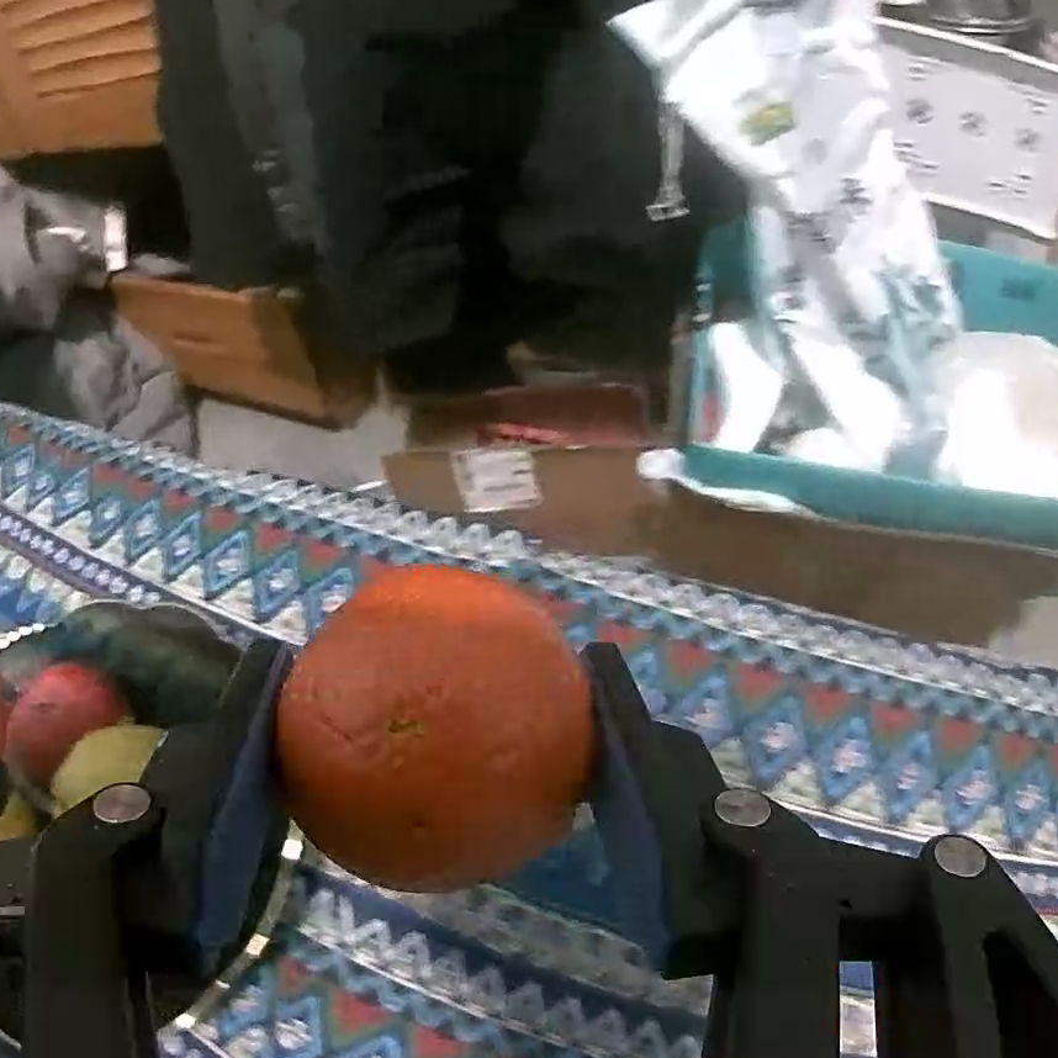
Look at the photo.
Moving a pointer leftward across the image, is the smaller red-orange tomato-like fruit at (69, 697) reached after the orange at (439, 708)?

yes

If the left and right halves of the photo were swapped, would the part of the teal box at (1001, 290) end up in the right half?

no

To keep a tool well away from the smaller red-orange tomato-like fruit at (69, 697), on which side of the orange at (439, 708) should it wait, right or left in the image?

right

